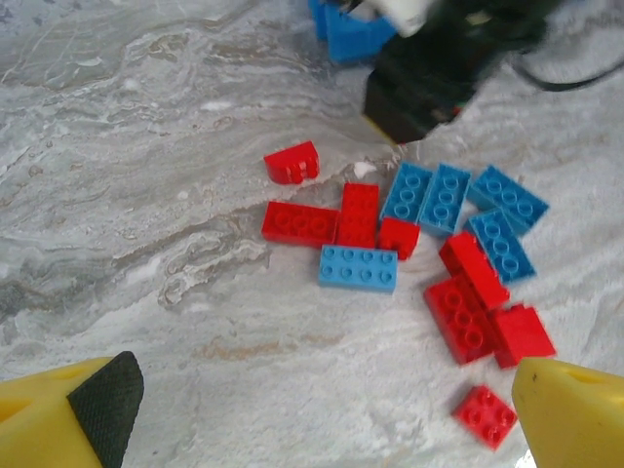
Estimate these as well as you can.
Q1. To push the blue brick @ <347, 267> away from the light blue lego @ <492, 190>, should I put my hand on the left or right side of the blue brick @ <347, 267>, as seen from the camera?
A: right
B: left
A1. A

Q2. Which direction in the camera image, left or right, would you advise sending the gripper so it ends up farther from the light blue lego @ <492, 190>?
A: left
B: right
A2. A

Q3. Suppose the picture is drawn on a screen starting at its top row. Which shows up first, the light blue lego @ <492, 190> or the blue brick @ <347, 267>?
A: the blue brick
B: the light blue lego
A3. B

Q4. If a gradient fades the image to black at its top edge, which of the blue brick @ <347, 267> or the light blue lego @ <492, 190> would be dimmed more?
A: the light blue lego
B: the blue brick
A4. A

